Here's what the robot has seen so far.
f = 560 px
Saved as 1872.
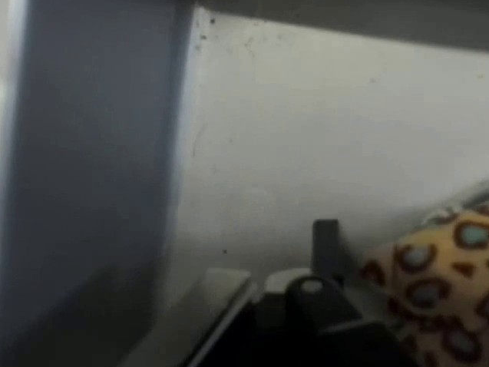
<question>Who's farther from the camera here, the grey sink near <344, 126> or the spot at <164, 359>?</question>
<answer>the grey sink near <344, 126></answer>
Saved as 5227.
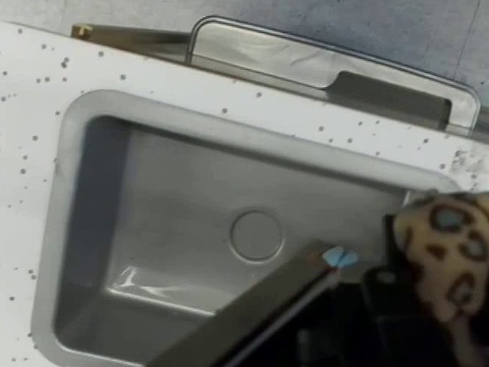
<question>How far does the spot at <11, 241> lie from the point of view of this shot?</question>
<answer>40.9 cm</answer>
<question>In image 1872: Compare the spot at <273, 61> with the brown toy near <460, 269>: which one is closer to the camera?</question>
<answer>the brown toy near <460, 269></answer>
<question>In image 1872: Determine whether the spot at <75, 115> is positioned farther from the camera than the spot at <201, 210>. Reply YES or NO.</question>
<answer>NO</answer>
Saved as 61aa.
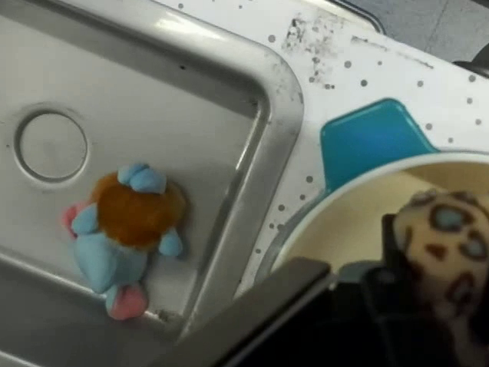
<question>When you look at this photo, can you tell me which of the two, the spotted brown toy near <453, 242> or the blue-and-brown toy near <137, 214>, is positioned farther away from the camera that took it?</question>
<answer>the blue-and-brown toy</answer>
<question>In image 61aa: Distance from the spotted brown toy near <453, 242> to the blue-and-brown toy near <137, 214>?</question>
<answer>19.8 cm</answer>
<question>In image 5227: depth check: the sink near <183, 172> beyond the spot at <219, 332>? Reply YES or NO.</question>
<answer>YES</answer>
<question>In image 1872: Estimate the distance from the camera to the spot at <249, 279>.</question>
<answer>12.8 cm</answer>
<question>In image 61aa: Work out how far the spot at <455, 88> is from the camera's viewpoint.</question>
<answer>23.6 cm</answer>
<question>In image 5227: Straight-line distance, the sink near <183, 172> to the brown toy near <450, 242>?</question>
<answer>30.6 cm</answer>
